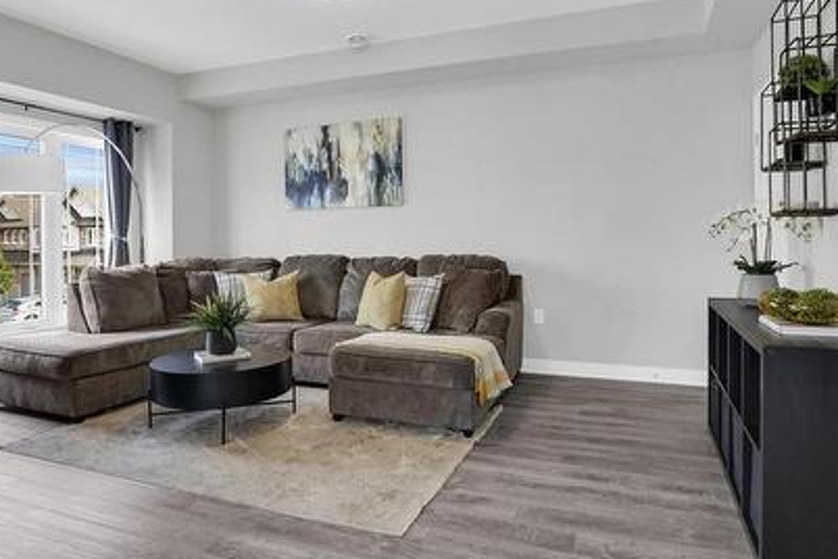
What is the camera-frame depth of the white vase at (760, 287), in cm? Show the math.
Edge pixels: (737, 286), (779, 286)
Real span across the line of sight ~ 20.2 cm
Apparent span = 779 - 737 = 42 px
Focal length ~ 580 px
Depth = focal length * real span / apparent span = 580 * 20.2 / 42 = 279.0 cm
